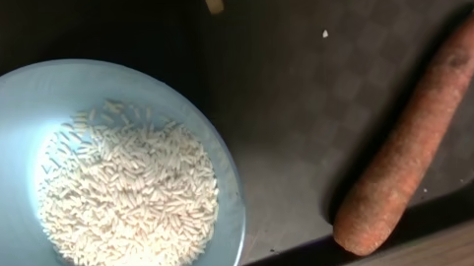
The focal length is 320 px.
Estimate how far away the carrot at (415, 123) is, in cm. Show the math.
True size ≈ 2.1 cm
Opposite edges: (401, 114), (441, 139)
Size in pixels = sqrt((441 - 401)^2 + (139 - 114)^2) = 47 px
Distance = focal length * true size / size in pixels = 320 * 2.1 / 47 = 14.3 cm
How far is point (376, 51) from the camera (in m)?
0.156
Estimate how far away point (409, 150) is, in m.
0.147
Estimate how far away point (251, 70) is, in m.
0.156
